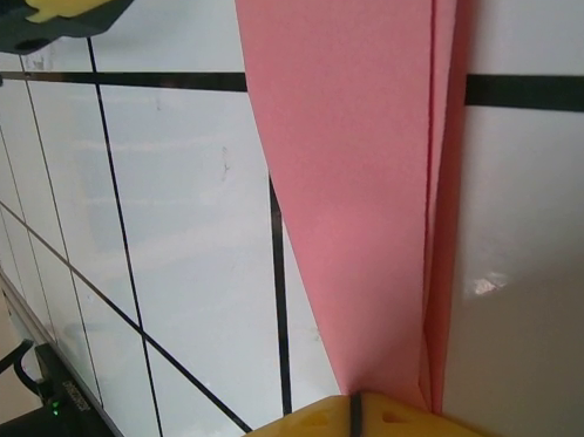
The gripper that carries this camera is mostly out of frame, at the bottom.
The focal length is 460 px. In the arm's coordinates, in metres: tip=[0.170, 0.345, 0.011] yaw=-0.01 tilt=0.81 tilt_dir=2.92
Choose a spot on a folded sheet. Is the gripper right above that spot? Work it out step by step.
Folded sheet: pixel (348, 140)
Going straight down, the gripper lands at: (370, 412)
Offset right in the image ~ -0.001 m
Offset up in the image ~ 0.055 m
Image right, in the arm's axes = (cos(yaw), sin(yaw)) = (cos(-0.01), sin(-0.01)) = (1.000, -0.010)
Image up, in the arm's axes = (-sin(yaw), cos(yaw)) = (0.010, 1.000)
Move = offset right * image right + offset up * image up = -0.001 * (1.000, -0.010) + 0.055 * (0.010, 1.000) = (0.000, 0.055) m
Target = tip + move = (0.170, 0.345) + (0.000, 0.055) = (0.170, 0.400) m
Length of the move = sqrt(0.000**2 + 0.055**2) = 0.055 m
Lined up (within 0.02 m)? 0.055 >= 0.02, so no
